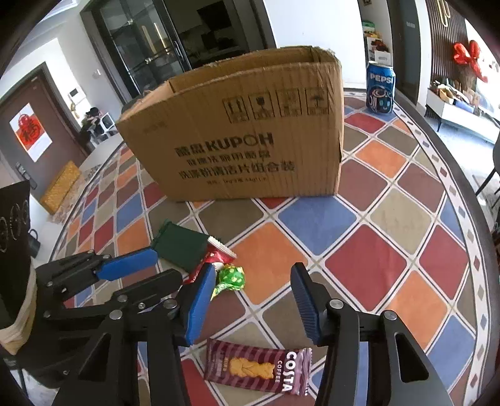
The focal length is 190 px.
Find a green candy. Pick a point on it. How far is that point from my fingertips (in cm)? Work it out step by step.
Where the fingertips would meet: at (254, 268), depth: about 12.9 cm
Green candy: at (231, 277), depth: about 16.4 cm
Forward = object depth - fingertip depth = 16.4 - 12.9 = 3.5 cm
Right of the fingertips: about -2.0 cm
Down from the fingertips: about 1.8 cm
Total distance = sqrt(forward^2 + right^2 + down^2) = sqrt(3.5^2 + (-2.0)^2 + 1.8^2) = 4.4 cm
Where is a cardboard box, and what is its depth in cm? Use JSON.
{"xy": [250, 131], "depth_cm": 15.5}
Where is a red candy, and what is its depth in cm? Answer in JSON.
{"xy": [215, 254], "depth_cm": 18.2}
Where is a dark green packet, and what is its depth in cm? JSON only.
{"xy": [181, 247], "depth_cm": 21.3}
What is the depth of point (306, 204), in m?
0.216
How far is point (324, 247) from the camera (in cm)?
18.1
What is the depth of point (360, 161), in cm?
23.5
